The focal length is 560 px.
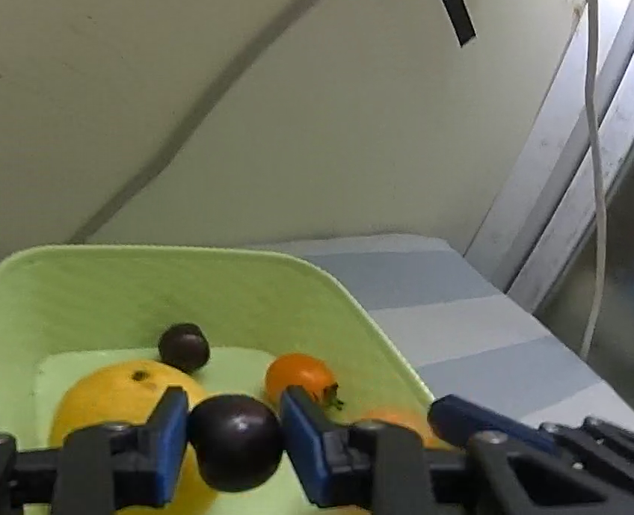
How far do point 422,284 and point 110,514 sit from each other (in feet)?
1.259

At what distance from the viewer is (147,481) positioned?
0.095 meters

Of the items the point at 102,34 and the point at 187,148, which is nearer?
the point at 102,34

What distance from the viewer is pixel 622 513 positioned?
2.66 inches

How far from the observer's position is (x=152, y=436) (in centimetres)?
10.7

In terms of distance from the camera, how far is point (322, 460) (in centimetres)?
10.8

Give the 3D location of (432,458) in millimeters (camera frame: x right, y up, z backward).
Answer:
(23, -37, -99)

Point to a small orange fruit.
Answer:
(300, 372)

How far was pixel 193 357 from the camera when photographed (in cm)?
25.8

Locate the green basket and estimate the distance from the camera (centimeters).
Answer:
(155, 285), 26.4 centimeters

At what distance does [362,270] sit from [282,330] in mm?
137

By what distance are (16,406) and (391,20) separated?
0.326 meters

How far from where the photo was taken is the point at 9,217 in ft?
0.940

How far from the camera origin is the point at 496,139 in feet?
1.668

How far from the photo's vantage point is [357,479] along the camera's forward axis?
10.4 cm

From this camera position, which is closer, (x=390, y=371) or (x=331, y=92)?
(x=390, y=371)

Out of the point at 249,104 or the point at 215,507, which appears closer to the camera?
the point at 215,507

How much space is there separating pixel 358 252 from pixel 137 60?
0.233m

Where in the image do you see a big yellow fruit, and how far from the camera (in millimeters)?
[125,404], 162 millimeters

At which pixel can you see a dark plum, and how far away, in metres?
(236, 453), 0.128 metres

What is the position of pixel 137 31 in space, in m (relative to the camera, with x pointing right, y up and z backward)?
(-0.092, 0.122, -0.269)
